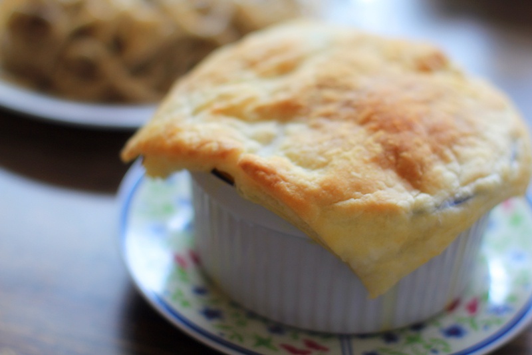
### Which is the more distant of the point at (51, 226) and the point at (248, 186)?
The point at (51, 226).

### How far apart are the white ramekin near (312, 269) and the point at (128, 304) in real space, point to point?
7.5 centimeters.

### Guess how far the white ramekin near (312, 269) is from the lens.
27.5 centimeters.

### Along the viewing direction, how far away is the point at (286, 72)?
31.4 centimeters.

